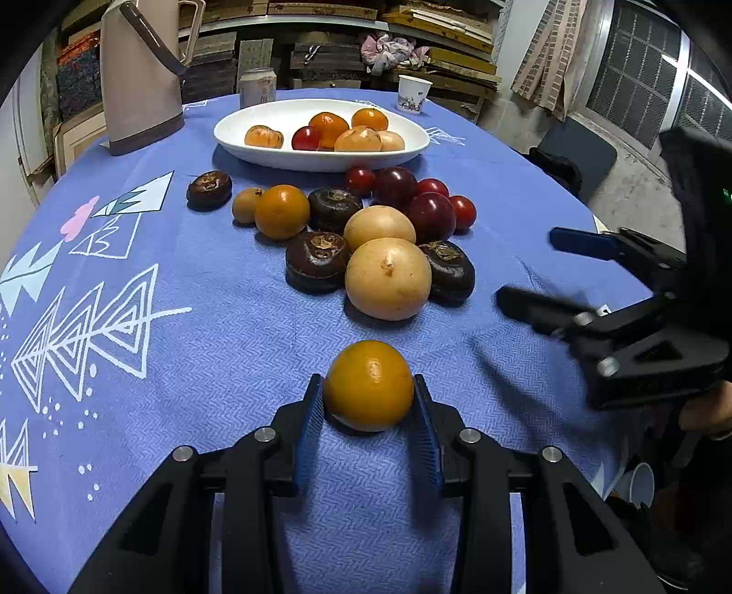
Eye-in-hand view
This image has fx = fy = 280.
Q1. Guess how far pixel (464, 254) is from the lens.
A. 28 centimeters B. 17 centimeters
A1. B

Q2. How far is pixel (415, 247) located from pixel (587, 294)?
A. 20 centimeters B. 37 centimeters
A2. A

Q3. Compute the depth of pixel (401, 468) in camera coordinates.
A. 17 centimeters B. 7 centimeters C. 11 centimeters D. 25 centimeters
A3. C

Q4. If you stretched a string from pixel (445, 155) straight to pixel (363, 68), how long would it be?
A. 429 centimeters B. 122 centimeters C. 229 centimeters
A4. B

